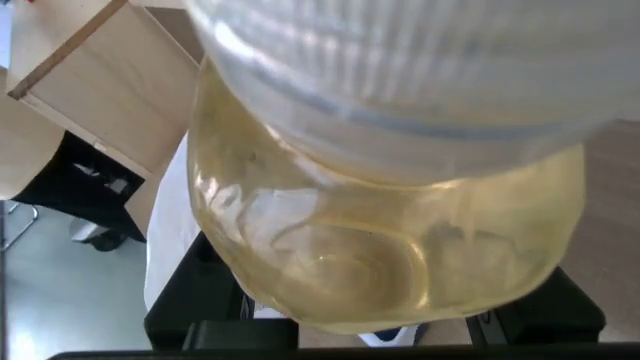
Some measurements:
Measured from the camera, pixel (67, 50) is 21.9 inches away.
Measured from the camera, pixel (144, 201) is 25.5 inches away.
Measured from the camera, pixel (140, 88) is 25.4 inches away.
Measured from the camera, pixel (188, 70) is 26.8 inches away.
